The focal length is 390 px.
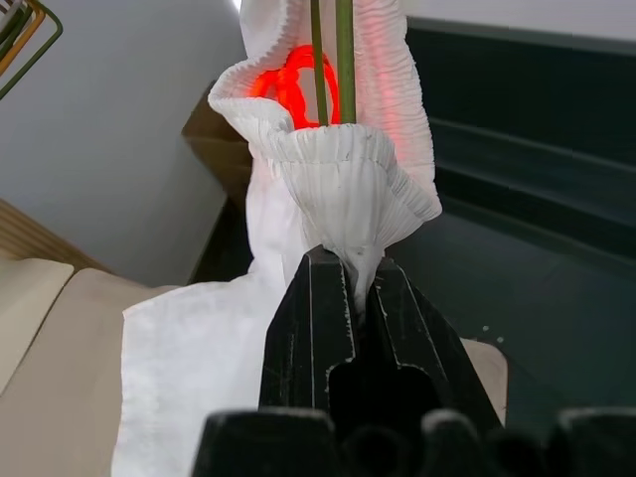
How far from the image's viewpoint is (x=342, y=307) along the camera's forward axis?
0.215 ft

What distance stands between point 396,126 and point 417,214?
0.038 meters

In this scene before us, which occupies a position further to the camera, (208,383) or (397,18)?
(208,383)

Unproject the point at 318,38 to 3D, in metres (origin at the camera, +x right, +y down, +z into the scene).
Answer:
(0.002, -0.064, 0.127)

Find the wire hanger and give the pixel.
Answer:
(346,62)

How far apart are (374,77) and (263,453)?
0.341ft

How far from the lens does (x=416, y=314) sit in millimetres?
67

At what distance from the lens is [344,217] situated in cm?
7.6

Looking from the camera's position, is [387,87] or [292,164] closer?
[292,164]

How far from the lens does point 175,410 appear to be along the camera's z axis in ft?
1.000

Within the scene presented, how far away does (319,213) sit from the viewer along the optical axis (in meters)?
0.079

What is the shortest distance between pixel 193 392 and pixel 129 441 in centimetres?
6.0

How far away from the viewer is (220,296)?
0.348 metres

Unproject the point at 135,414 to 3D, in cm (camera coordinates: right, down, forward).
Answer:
(-14.3, 14.5, 31.1)

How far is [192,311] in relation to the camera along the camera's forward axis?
34.4cm

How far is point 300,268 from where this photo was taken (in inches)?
2.89

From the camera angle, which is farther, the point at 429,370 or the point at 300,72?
the point at 300,72

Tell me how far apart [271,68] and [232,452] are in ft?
0.408

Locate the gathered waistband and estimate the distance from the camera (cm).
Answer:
(343, 179), 7.4 cm
